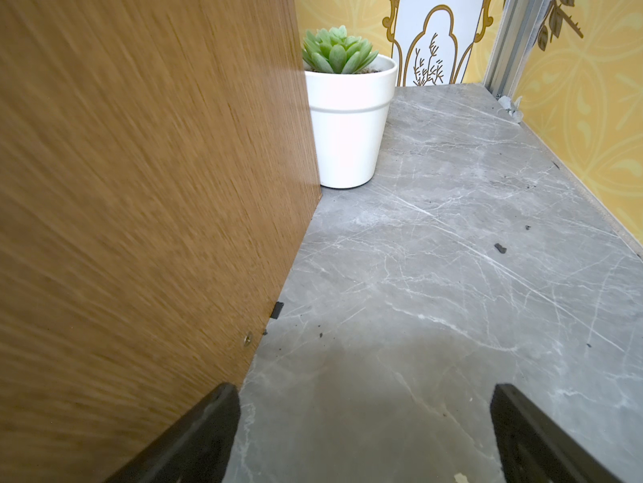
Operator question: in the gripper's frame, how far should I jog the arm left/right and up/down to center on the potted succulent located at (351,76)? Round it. Go 1 cm to the left and 10 cm up.
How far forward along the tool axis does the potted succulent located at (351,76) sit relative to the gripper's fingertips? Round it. About 15 cm along the axis.
